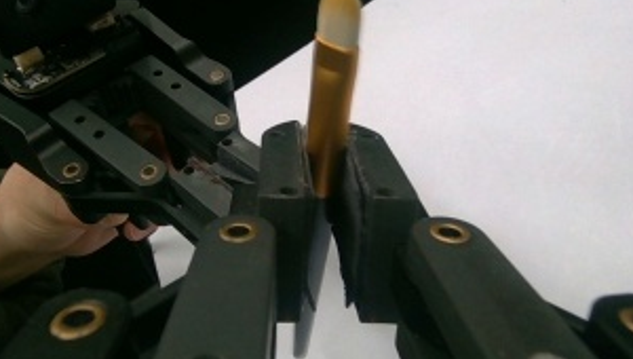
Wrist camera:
Can you tell how far the surface at (x=577, y=239) is from the camera? A rough figure will do. Say it as you would aloud.
Eight inches
In this image, is the surface at (x=539, y=89) over 4.6 inches away from the camera? True or false?
True
Is the separation between the gold ferrule at (x=332, y=100) and the camera under 2 inches? True or false?
False
